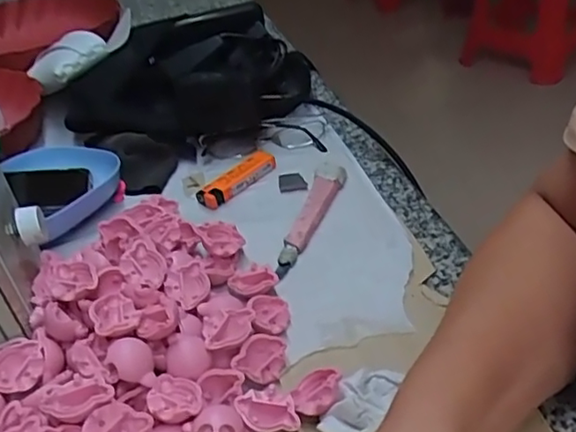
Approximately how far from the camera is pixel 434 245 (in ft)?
1.47

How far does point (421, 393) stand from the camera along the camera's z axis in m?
0.27

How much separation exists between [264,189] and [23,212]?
208 mm

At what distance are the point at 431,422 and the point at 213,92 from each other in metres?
0.39

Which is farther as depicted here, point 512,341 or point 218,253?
point 218,253

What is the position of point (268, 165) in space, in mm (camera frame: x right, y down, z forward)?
(-18, -47, 551)

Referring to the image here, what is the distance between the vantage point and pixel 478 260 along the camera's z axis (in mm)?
354

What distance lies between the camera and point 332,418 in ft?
1.07

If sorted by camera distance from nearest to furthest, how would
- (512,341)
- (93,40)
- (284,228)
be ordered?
(512,341) → (284,228) → (93,40)

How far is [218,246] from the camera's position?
1.459ft

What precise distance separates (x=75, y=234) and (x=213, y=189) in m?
0.12

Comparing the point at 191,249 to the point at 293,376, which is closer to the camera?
the point at 293,376

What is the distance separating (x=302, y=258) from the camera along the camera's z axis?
45.1 centimetres

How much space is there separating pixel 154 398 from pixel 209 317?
0.198 ft

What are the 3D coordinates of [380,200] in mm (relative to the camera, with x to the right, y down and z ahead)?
(77, -13, 499)

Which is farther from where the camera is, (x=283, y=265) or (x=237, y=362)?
(x=283, y=265)

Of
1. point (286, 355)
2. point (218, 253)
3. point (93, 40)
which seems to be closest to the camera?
point (286, 355)

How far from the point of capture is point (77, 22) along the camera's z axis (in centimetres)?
109.4

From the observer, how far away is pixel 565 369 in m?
0.32

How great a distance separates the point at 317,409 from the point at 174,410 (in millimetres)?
78

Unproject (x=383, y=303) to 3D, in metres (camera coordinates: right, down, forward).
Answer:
(0.065, 0.060, 0.405)

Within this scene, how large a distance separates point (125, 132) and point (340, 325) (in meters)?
0.33

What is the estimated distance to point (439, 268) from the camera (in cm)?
42.9
